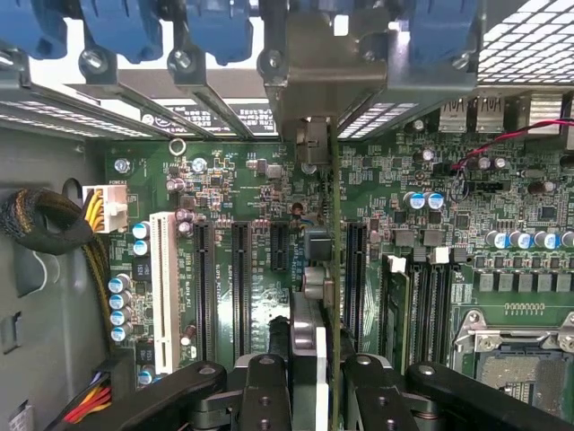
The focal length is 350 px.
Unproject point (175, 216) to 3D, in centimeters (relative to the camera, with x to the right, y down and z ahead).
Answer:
(-5.8, -0.1, 18.3)

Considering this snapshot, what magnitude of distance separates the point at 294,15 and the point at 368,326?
164 millimetres

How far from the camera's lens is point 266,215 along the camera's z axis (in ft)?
0.62

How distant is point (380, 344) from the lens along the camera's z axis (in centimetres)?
19.5

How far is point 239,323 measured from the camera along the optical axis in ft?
0.64

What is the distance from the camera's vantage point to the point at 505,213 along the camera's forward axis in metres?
0.19

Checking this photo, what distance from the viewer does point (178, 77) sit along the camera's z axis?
79mm

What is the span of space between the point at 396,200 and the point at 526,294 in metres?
0.09

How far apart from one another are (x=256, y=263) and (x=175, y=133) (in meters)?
0.08

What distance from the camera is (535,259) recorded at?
0.619ft

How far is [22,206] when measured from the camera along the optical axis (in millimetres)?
130

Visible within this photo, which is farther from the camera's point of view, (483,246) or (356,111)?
(483,246)

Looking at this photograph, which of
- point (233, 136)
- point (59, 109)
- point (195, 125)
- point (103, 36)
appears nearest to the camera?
point (103, 36)

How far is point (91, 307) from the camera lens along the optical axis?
188mm

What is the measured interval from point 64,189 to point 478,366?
0.777ft

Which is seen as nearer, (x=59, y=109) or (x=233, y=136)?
(x=59, y=109)

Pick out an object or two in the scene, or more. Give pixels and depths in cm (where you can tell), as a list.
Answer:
- green motherboard [232,197]: 18.9 cm
- gpu [336,260]
- blue slot clips [126,28]: 6.6 cm

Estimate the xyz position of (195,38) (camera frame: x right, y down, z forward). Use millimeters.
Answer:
(-18, -35, 68)
